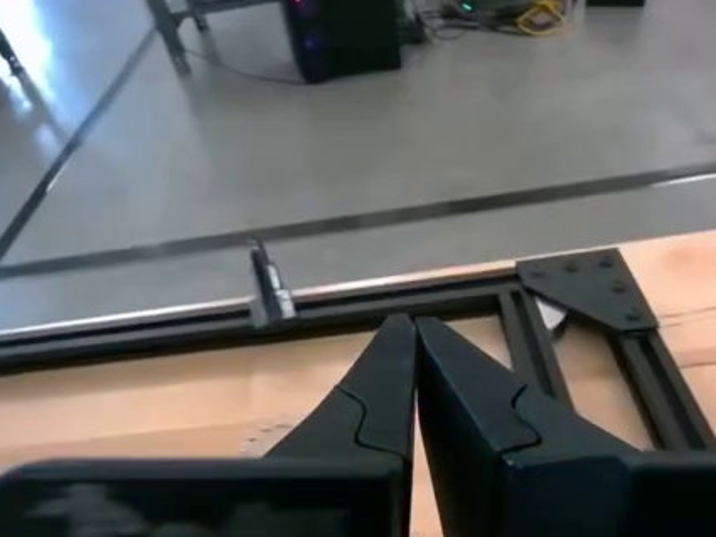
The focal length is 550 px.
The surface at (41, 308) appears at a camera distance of 1.69 m.
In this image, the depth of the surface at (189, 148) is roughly 2.26 m.
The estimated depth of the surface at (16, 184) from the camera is 2.28 m.
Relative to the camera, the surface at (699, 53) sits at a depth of 2.11 m.
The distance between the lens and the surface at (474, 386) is 0.08 m.
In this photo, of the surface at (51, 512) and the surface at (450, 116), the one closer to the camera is the surface at (51, 512).
